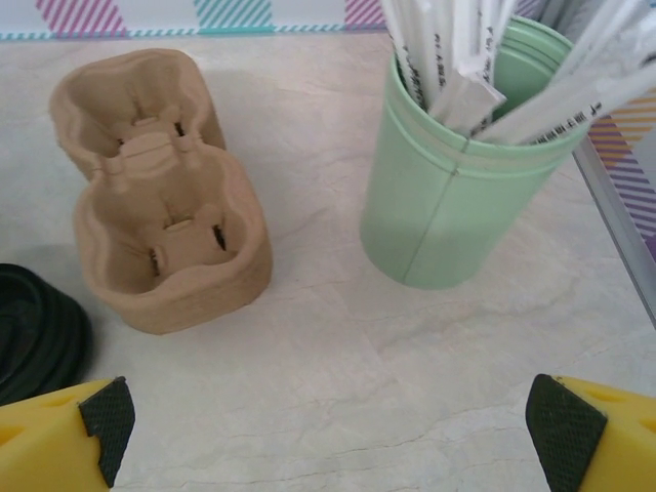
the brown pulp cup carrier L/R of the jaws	left
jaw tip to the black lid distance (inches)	9
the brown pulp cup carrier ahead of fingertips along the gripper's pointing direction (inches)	7
